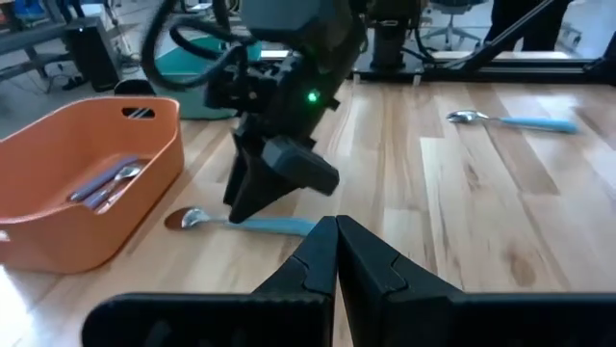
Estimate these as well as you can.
Query: What's the range from the camera to the spot at pixel <385, 325>? Use centimeters. Tell me briefly.
Result: Its depth is about 6.0 centimetres.
Query: The spot at pixel <77, 79> and the spot at pixel <138, 236>: which one is nearer to the camera? Tell me briefly.
Result: The spot at pixel <138, 236> is closer.
Query: Compute the depth of the spot at pixel <45, 323> in camera coordinates. Use centimeters. Tell me briefly.
Result: The camera is 23.2 centimetres from the spot at pixel <45, 323>.
Query: Could you tell me how far apart the spot at pixel <77, 79> and the spot at pixel <598, 237> really are? Use centimeters. Tell me briefly.
Result: Approximately 409.9 centimetres.
Query: Under 48 centimetres from the camera, the spot at pixel <598, 237>? Yes or no?
Result: yes
Query: please estimate depth for the spot at pixel <333, 201>
Use centimeters. Tell me briefly.
Result: Close to 32.4 centimetres.
Query: Could you work out the distance between the spot at pixel <45, 323> and the spot at pixel <385, 325>? Use centimeters. Tell me briefly.
Result: approx 28.6 centimetres
Query: What is the true 3D distance from the spot at pixel <333, 201> to the spot at pixel <584, 208>? Use centimeters. Tell me briefly.
Result: roughly 24.0 centimetres
